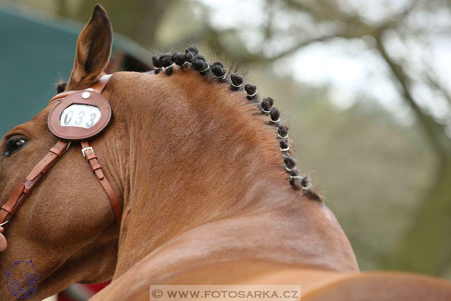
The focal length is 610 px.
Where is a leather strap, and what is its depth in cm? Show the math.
Position in the image: (102, 179)
Edges: (83, 141), (120, 225)
Apparent size = sqrt((120 - 83)^2 + (225 - 141)^2) = 92 px
Physical size ≈ 15.9 cm
Depth = focal length * physical size / apparent size = 610 * 15.9 / 92 = 105.4 cm
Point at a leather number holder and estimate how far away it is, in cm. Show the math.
Position in the image: (80, 116)
Edges: (48, 127), (109, 106)
Apparent size = sqrt((109 - 48)^2 + (127 - 106)^2) = 65 px
Physical size ≈ 11.7 cm
Depth = focal length * physical size / apparent size = 610 * 11.7 / 65 = 109.8 cm
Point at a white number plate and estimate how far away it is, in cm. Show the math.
Position in the image: (80, 116)
Edges: (59, 118), (100, 114)
Apparent size = sqrt((100 - 59)^2 + (118 - 114)^2) = 41 px
Physical size ≈ 7.3 cm
Depth = focal length * physical size / apparent size = 610 * 7.3 / 41 = 108.6 cm
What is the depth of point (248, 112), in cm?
102.9
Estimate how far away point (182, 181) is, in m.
1.02
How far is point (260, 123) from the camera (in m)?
1.02
